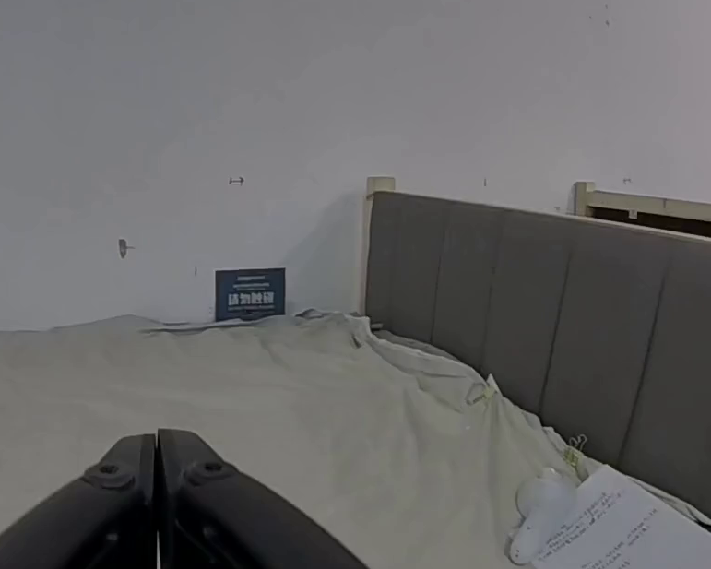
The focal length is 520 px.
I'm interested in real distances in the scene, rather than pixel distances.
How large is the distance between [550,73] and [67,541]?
181.9cm

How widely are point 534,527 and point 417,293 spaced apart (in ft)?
1.97

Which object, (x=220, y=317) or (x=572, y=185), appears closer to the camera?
(x=220, y=317)

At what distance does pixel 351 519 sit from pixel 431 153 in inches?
42.99

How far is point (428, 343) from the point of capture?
102.8cm

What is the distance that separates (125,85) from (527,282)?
927 mm

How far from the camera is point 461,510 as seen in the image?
0.58 metres

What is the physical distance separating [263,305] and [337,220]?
28.8 centimetres

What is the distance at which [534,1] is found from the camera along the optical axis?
4.978 feet

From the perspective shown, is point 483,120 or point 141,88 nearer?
point 141,88

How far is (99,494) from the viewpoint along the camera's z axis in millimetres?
76

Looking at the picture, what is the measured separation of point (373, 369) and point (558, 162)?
1120mm

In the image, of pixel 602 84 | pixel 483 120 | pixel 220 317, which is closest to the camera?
pixel 220 317

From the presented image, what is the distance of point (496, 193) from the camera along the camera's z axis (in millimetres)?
1572

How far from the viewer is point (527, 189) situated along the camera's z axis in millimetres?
1628

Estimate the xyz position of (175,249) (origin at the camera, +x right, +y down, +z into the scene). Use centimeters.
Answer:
(-42.0, -8.0, 118.1)

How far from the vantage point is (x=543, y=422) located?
29.08 inches

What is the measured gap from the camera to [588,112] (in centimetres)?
170.5

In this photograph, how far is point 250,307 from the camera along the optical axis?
1.29 meters

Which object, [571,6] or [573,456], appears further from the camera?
[571,6]

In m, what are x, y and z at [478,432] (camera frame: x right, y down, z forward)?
(0.180, 0.205, 0.727)

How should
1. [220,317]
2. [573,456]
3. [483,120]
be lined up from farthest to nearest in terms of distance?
[483,120] > [220,317] > [573,456]

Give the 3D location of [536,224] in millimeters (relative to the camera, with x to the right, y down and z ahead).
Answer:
(274, -80, 773)
